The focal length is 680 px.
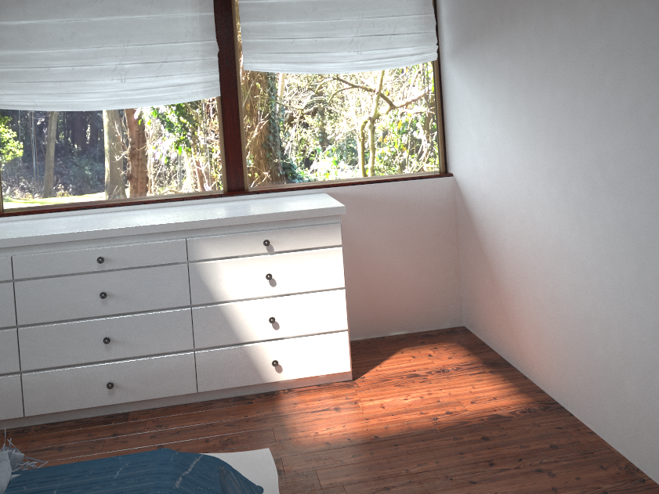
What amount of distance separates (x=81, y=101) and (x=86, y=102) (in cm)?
3

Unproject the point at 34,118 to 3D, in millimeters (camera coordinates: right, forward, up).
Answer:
(-1638, 3724, 705)

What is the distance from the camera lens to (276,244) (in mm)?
3369

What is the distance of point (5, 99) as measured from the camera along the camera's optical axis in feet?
11.8

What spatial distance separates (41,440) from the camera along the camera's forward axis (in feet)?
10.5

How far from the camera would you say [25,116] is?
12.2 ft

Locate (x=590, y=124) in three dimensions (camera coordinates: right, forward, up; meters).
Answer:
(1.00, 2.57, 0.46)

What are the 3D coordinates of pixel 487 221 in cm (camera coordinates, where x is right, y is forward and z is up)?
(84, 370, 14)

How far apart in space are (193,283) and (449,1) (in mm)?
2113

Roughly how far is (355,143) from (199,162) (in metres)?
0.93

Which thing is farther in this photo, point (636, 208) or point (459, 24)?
point (459, 24)

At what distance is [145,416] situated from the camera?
337cm

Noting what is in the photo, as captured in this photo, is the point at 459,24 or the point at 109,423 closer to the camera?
the point at 109,423

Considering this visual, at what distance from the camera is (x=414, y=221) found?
13.4ft

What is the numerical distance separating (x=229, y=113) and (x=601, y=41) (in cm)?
217

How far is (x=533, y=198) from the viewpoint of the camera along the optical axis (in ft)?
10.3

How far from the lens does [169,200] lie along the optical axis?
3.84 metres

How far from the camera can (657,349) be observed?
7.90ft

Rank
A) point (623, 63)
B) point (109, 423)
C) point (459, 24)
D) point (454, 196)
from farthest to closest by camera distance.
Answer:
point (454, 196) > point (459, 24) > point (109, 423) > point (623, 63)

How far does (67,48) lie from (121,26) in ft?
1.01

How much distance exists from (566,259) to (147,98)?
2.33 m

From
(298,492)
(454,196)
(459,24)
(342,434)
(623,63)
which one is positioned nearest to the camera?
(623,63)

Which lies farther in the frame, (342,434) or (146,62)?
(146,62)
